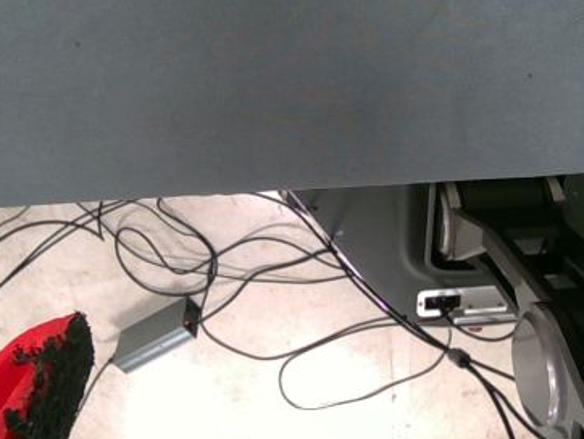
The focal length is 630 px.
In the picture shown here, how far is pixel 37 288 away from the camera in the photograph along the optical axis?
1.417 metres

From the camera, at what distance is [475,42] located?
21.4 centimetres

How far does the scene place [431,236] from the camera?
3.136 feet

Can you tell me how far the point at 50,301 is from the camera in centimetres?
143.8

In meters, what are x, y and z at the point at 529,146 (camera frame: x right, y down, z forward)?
(0.091, -0.028, 0.239)

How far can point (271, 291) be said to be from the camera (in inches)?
56.60

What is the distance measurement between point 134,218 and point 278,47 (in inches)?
45.01

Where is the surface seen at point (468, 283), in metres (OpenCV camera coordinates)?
(0.283, 0.102, 1.004)

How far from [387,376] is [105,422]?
763mm

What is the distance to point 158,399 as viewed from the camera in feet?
5.412

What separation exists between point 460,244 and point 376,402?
914mm

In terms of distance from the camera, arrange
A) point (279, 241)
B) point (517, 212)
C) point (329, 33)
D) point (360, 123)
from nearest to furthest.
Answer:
point (329, 33) < point (360, 123) < point (517, 212) < point (279, 241)

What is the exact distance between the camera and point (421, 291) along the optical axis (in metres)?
1.022

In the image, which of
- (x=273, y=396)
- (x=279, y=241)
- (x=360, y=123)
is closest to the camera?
(x=360, y=123)

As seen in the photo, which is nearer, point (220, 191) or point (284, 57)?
point (284, 57)

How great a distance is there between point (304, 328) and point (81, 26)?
1.346m

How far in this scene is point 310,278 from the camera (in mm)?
1411

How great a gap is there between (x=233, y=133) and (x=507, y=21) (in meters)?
0.104

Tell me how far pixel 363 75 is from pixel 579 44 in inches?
3.02

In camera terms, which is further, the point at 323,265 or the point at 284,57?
the point at 323,265

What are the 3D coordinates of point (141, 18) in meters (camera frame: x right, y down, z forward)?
(-0.050, -0.066, 0.206)

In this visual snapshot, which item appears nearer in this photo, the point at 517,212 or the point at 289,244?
the point at 517,212

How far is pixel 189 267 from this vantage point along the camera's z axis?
4.554 feet
